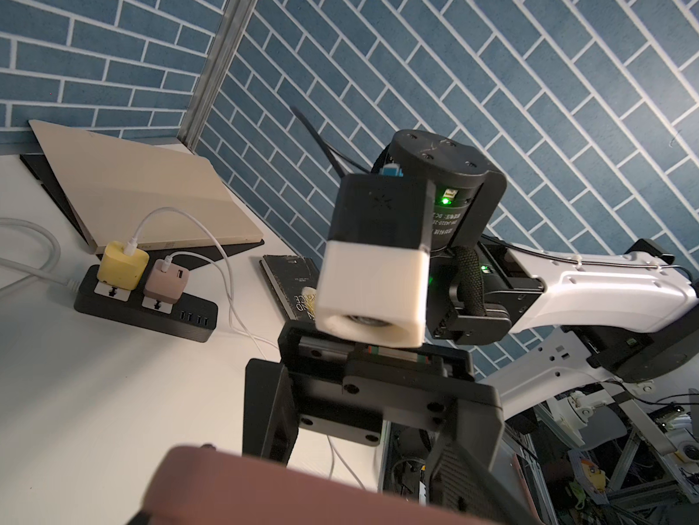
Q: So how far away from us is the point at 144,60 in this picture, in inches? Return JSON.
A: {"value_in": 20.4}
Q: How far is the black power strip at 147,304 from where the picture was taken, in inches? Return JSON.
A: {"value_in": 13.6}
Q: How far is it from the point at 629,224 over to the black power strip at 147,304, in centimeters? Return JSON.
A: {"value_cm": 83.7}
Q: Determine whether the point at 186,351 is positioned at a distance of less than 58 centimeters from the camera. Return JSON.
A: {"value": true}
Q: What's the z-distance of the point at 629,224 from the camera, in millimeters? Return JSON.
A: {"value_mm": 608}
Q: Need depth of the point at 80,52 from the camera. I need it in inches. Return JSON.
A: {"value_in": 16.7}
